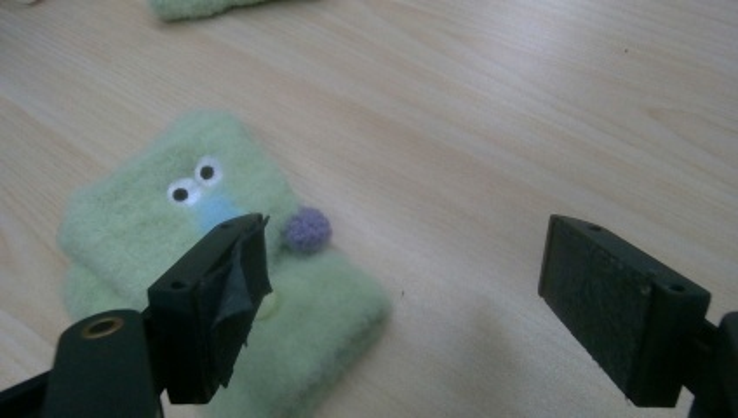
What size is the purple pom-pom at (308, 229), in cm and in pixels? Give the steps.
Physical size ≈ 1.6 cm
Opposite edges: (296, 254), (318, 210)
Size in the image = √((318 − 296)² + (254 − 210)²) = 49 px
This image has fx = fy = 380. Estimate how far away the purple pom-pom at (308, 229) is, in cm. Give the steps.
Depth = focal length × physical size ÷ size in the image = 380 × 1.6 ÷ 49 = 12.4 cm
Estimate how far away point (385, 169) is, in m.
0.151
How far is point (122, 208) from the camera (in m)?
0.132
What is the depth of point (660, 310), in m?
0.060
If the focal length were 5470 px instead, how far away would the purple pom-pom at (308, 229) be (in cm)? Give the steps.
Depth = focal length × physical size ÷ size in the image = 5470 × 1.6 ÷ 49 = 178.6 cm
